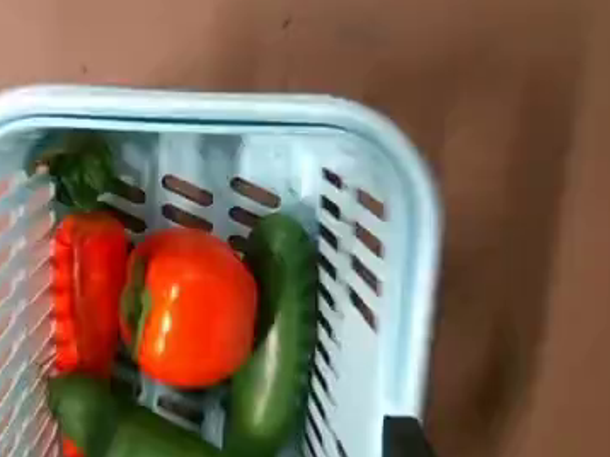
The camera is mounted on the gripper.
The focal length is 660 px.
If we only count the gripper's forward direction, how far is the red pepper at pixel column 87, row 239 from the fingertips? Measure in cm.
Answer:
21.4 centimeters more.
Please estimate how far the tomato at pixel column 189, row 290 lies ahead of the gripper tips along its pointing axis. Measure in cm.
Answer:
18.6 centimeters forward.
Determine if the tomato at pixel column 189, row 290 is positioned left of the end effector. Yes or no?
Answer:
yes
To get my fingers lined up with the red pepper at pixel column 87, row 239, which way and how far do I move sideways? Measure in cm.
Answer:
Roughly 7.1 centimeters left.
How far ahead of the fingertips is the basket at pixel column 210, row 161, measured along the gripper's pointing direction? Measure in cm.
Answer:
24.9 centimeters more.
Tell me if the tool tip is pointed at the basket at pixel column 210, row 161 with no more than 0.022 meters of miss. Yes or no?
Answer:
no
